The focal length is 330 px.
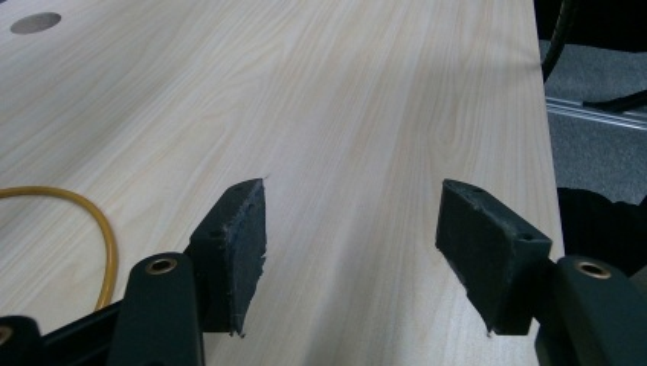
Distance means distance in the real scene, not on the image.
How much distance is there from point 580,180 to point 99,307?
1.286 meters

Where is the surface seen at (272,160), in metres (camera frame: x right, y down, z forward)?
(-0.035, -0.015, 0.229)

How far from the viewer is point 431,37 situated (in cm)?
32.7

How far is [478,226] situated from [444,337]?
0.325ft

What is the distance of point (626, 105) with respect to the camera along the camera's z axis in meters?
1.207

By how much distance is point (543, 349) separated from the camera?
0.067m

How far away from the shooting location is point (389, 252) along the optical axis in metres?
0.185

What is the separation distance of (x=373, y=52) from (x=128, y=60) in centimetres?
23.0

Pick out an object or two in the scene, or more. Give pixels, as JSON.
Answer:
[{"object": "yellow wire", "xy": [99, 217]}]

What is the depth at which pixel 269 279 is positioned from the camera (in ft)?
0.579

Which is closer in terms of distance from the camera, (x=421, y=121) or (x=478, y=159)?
(x=478, y=159)

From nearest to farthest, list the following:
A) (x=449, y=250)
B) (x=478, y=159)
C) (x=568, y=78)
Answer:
(x=449, y=250)
(x=478, y=159)
(x=568, y=78)

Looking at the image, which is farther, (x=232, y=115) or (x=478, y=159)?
(x=232, y=115)

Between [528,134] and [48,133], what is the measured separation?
36.0 cm

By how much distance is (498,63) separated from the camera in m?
0.298

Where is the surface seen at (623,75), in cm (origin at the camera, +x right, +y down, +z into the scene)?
(125.8, -45.3, 138.2)

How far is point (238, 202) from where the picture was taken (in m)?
0.087

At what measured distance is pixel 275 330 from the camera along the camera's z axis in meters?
0.161
